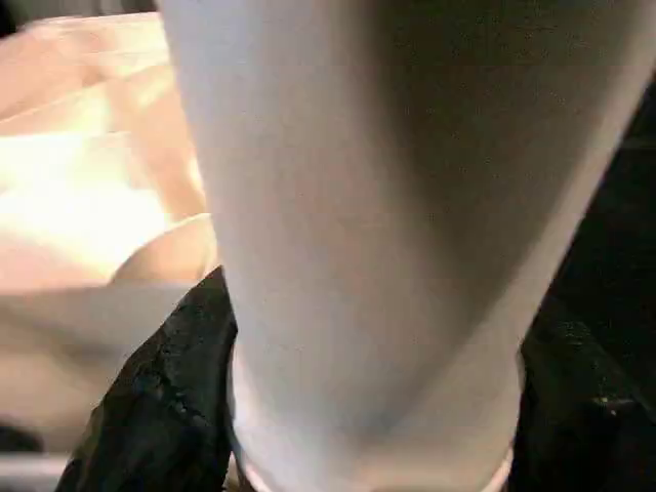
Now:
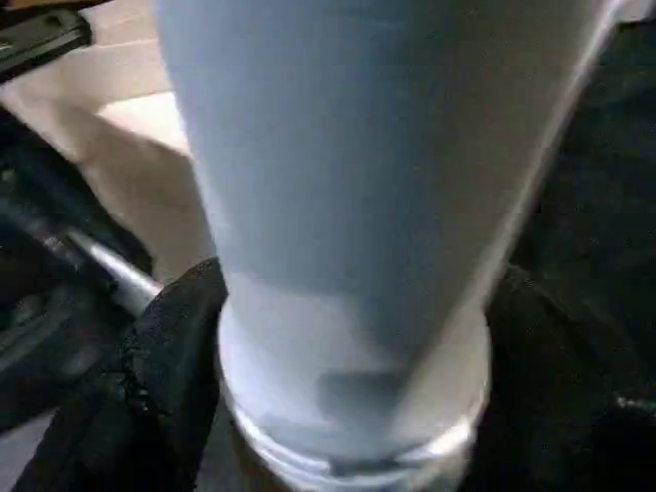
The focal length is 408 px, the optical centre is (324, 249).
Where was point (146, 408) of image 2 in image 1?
on the gripper
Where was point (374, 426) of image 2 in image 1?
out of view
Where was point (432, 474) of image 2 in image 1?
out of view
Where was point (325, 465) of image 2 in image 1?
out of view
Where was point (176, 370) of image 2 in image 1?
on the gripper
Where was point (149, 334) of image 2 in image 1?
on the gripper
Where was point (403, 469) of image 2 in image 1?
out of view
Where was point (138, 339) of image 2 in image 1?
on the gripper
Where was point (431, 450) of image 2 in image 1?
out of view
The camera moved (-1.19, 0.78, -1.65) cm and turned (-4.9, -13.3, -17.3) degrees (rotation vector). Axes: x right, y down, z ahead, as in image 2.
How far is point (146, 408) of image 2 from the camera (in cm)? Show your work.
Same point in image 1: it moves with the camera, so can't triangulate
Depth ≈ 6.4 cm
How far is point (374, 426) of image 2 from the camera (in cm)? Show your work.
Same point in image 1: out of view, so can't triangulate
Depth ≈ 6.8 cm
